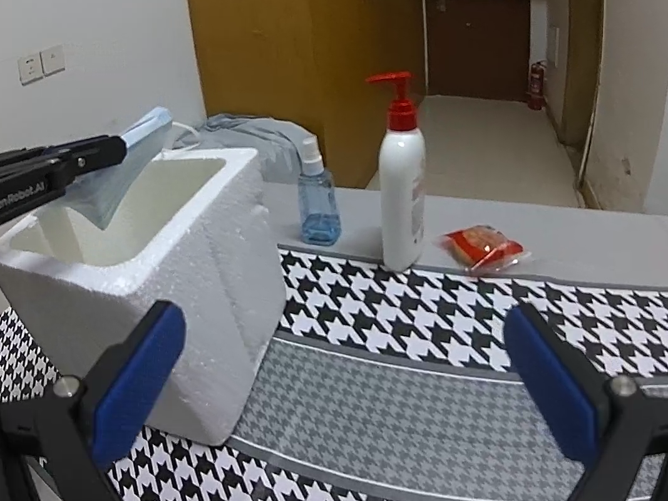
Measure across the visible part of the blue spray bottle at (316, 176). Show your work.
True size: about 13.2 cm
Opposite edges: (313, 135), (322, 245)
Size in the image = sqrt((322 - 313)^2 + (245 - 135)^2) = 110 px
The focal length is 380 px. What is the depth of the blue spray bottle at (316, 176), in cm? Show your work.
Depth = focal length * true size / size in the image = 380 * 13.2 / 110 = 45.6 cm
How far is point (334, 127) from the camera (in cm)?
165.5
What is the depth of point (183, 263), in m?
0.20
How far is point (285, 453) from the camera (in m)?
0.23
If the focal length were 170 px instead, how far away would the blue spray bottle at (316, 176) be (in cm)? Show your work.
Depth = focal length * true size / size in the image = 170 * 13.2 / 110 = 20.4 cm
